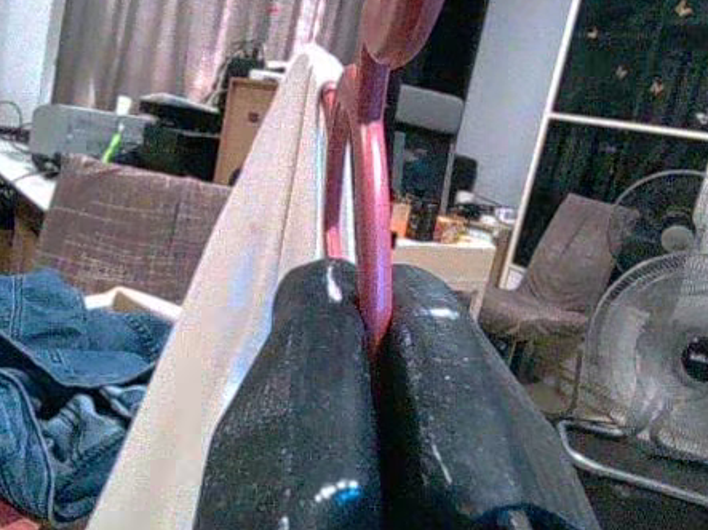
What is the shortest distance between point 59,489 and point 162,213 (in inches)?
20.58

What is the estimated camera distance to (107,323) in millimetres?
655

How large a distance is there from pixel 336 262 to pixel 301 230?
0.08 meters

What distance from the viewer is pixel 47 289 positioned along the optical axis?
2.113ft

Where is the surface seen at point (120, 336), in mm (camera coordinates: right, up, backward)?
(-241, -74, -650)

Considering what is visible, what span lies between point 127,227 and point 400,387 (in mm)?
894

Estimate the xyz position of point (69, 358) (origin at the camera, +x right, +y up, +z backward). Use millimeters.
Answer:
(-260, -86, -571)

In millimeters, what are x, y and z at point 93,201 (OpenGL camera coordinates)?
(-374, 90, -890)

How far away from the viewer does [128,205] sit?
89.9cm

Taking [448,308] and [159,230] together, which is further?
[159,230]

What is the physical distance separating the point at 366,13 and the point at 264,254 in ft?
0.35

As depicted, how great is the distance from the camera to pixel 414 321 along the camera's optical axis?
74 mm

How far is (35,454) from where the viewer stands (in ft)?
1.46

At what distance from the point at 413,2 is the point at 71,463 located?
472mm

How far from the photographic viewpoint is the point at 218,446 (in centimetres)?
6.3

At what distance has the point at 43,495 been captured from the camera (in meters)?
0.44

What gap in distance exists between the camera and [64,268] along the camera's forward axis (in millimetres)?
866

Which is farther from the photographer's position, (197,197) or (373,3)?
(197,197)

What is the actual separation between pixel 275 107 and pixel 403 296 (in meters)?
0.12

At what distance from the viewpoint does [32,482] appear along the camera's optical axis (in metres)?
0.44

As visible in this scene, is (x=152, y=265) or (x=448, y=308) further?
(x=152, y=265)
